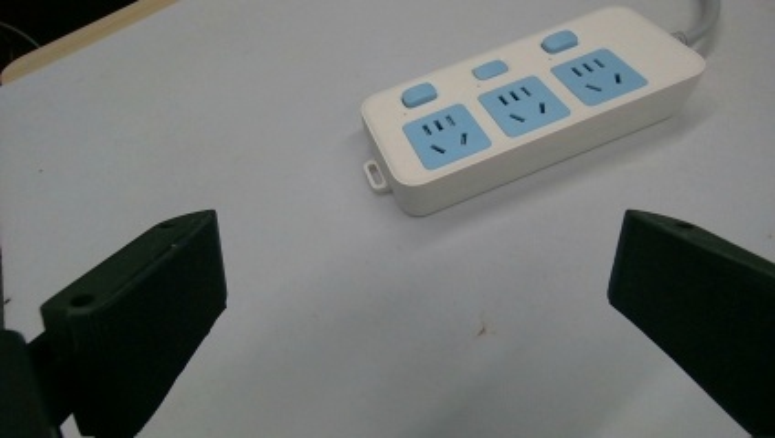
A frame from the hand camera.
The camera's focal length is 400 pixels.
If this photo were mirrored side-to-side, on which side of centre would the blue button @ (560, 41) be: left or right? Answer: left
Reading the photo right to left like a line of Arabic text, do you come to the blue button @ (560, 41) after or before the photo's centre? Answer: before
